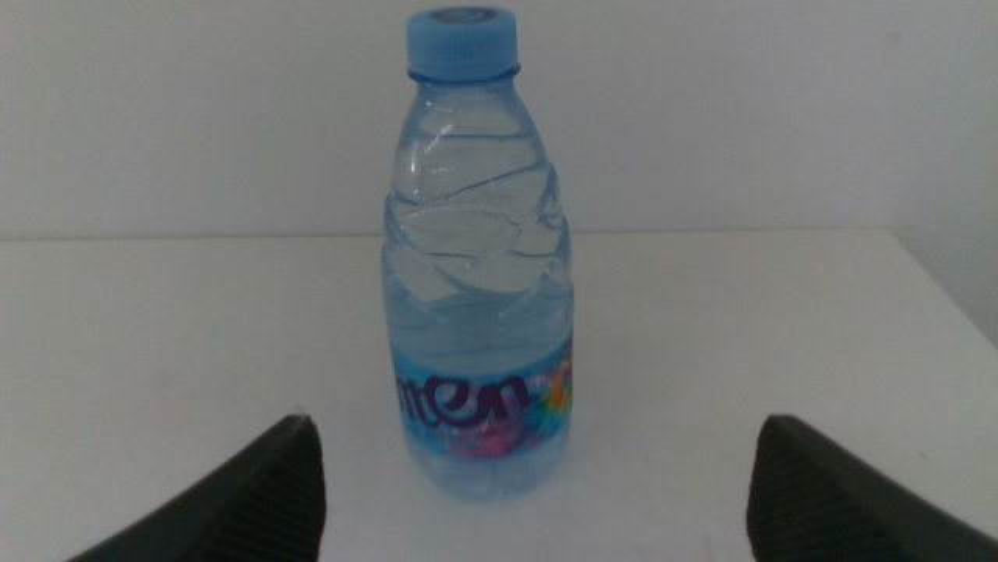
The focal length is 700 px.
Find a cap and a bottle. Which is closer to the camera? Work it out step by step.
Cap: pixel (459, 38), depth ≈ 18.9 cm
Bottle: pixel (476, 252), depth ≈ 21.5 cm
Compare the depths: 18.9 < 21.5
Closer to the camera: cap
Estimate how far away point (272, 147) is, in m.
0.442
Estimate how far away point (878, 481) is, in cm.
9.2
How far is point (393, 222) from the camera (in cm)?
22.4
